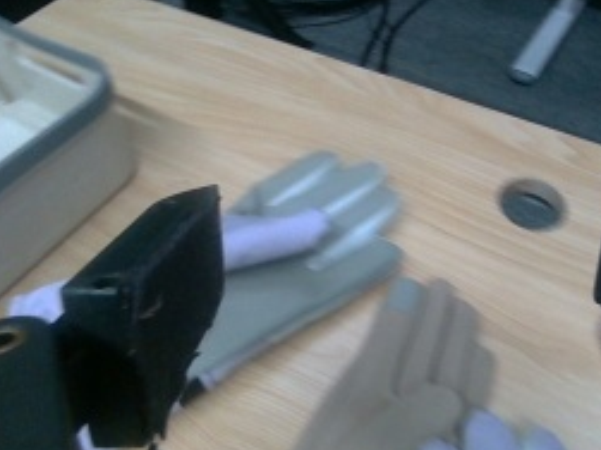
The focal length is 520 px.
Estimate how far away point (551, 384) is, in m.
0.302
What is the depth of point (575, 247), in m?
0.361
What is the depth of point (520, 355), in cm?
31.4
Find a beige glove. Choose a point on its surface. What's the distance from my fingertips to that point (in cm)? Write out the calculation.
Where the fingertips would meet: at (399, 226), depth ≈ 11.2 cm
Beige glove: at (417, 379), depth ≈ 28.8 cm
Ahead = object depth − fingertip depth = 28.8 − 11.2 = 17.6 cm
Right of the fingertips ≈ 2.4 cm
Down from the fingertips ≈ 9.5 cm
Distance = √(ahead² + right² + down²) = √(17.6² + 2.4² + 9.5²) = 20.1 cm
